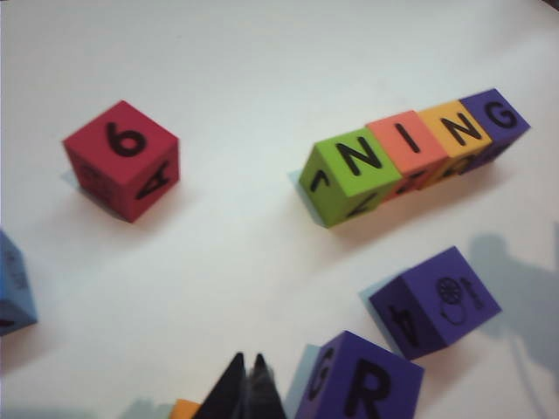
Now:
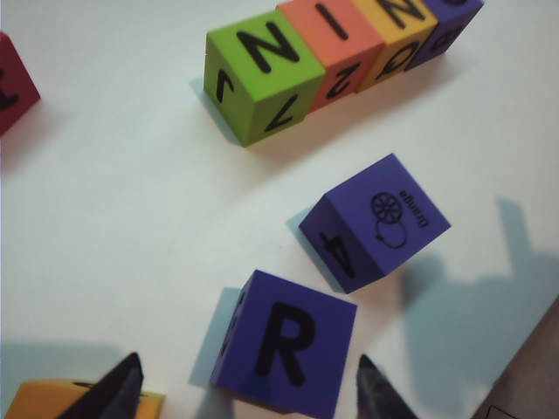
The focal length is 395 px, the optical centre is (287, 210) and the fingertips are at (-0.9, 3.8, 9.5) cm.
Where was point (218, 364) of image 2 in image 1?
[308, 407]
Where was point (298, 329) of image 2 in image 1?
[377, 383]
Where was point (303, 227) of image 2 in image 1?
[373, 299]
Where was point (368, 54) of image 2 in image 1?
[434, 164]
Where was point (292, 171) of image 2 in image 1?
[364, 251]
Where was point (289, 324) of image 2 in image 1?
[370, 378]
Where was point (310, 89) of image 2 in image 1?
[387, 188]
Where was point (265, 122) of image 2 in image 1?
[348, 211]
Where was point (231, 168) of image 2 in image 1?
[316, 245]
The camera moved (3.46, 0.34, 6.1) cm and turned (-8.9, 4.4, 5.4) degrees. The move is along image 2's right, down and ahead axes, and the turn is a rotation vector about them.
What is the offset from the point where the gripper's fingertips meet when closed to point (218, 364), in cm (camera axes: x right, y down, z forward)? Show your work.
In image 1: (308, 407)
Lens distortion: small
Corrected for the turn = (308, 407) rotated by (8.9, -4.4, -5.4) degrees = (292, 334)
Parallax in x = 292 − 218 = 74 px
Pixels from centre = 292 − 287 = 5 px
Depth = (focal length × move right − pixels from centre × move ahead) / parallax = (395 × 3.46 − 5 × 6.1) / 74 = (1366.7 − 30.5) / 74 = 1336.2 / 74 = 18.1 cm
Right of the camera = (x − centre x) × depth / focal length = (218 − 287) × 18.1 / 395 = -3.2 cm
Down from the camera = (y − centre y) × depth / focal length = (364 − 210) × 18.1 / 395 = 7.1 cm
From the fingertips = (right, down, depth) − fingertips = (-3.2, 7.1, 18.1) − (-0.9, 3.8, 9.5) = (-2.3, 3.3, 8.6) cm
If I closed now, would that point be between the fingertips? no
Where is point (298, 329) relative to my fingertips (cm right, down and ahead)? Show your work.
In image 1: (377, 383)
Lens distortion: small
Corrected for the turn = (377, 383) rotated by (8.9, -4.4, -5.4) degrees = (354, 305)
Parallax in x = 354 − 298 = 56 px
Pixels from centre = 354 − 287 = 67 px
Depth = (focal length × move right − pixels from centre × move ahead) / parallax = (395 × 3.46 − 67 × 6.1) / 56 = (1366.7 − 408.7) / 56 = 958 / 56 = 17.1 cm
Right of the camera = (x − centre x) × depth / focal length = (298 − 287) × 17.1 / 395 = 0.5 cm
Down from the camera = (y − centre y) × depth / focal length = (329 − 210) × 17.1 / 395 = 5.2 cm
From the fingertips = (right, down, depth) − fingertips = (0.5, 5.2, 17.1) − (-0.9, 3.8, 9.5) = (1.4, 1.4, 7.6) cm
If I closed now, would that point be between the fingertips? no
